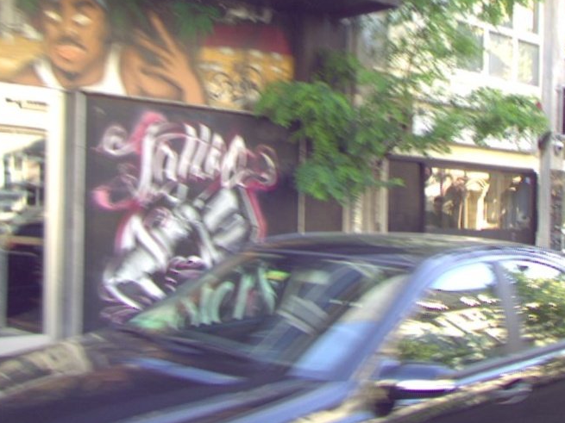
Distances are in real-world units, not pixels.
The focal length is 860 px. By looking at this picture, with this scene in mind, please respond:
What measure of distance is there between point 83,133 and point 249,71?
2186 mm

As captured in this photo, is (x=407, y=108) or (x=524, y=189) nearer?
(x=407, y=108)

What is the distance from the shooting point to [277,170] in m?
9.04

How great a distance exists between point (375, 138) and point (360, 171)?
0.38 meters

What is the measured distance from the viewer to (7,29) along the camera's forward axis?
7109mm

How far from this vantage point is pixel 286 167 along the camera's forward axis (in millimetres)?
9060

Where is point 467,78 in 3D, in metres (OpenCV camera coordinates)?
(2.48, -1.72, 11.75)

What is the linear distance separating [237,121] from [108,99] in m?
1.48

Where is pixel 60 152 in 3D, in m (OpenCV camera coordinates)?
(-1.97, -0.50, 7.50)

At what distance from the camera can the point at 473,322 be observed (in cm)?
396

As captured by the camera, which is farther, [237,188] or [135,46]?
[237,188]

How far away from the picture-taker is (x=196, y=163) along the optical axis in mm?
8262

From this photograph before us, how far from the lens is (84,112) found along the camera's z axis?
7419mm

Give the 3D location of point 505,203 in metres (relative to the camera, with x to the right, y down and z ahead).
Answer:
(3.50, -0.11, 13.73)

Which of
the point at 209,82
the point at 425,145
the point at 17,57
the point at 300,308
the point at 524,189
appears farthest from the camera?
the point at 524,189

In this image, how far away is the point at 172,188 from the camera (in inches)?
315

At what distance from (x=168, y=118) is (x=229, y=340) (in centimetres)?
396

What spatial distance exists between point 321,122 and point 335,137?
53 cm

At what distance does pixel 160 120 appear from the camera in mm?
7942

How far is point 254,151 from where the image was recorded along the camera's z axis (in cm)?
876

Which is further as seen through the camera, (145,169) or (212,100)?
(212,100)

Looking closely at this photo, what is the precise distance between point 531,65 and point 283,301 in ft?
31.0

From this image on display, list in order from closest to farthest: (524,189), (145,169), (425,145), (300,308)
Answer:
(300,308) < (145,169) < (425,145) < (524,189)
